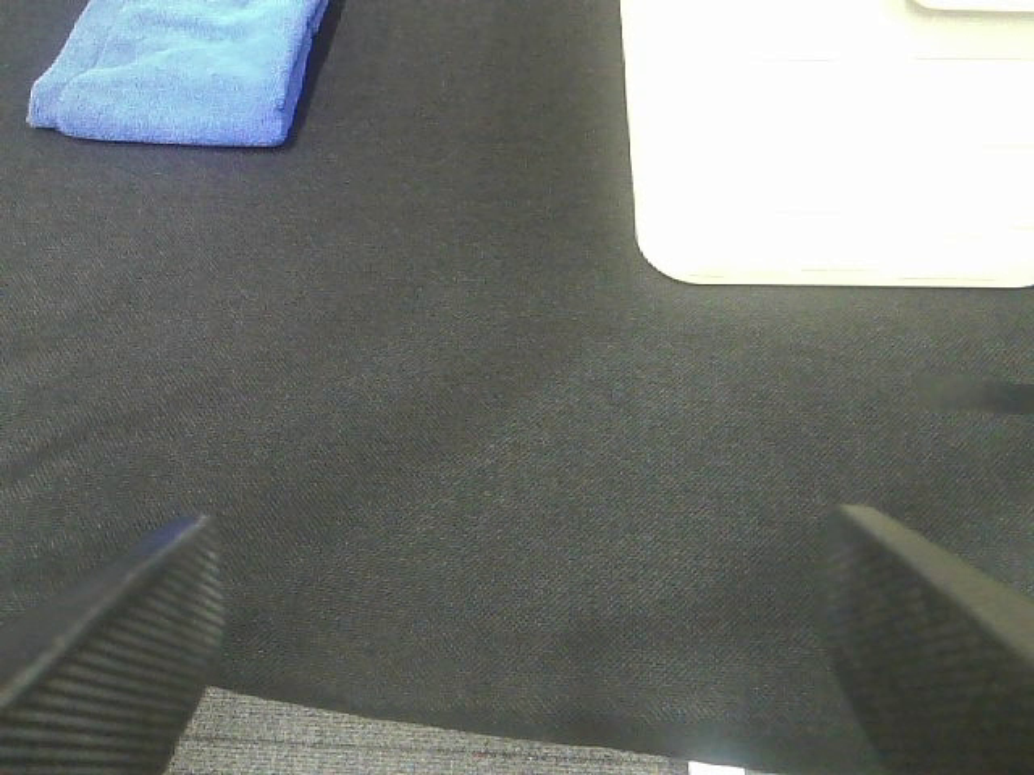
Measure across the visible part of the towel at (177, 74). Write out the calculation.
Actual size ≈ 16.4 cm
Opposite edges: (41, 74), (306, 74)
Apparent size = 306 − 41 = 265 px
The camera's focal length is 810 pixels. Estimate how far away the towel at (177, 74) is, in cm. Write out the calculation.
Depth = focal length × actual size / apparent size = 810 × 16.4 / 265 = 50.1 cm
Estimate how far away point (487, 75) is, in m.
0.521
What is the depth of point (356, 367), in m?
0.398
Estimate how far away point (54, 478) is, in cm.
36.9
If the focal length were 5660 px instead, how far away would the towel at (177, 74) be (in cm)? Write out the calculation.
Depth = focal length × actual size / apparent size = 5660 × 16.4 / 265 = 350.3 cm
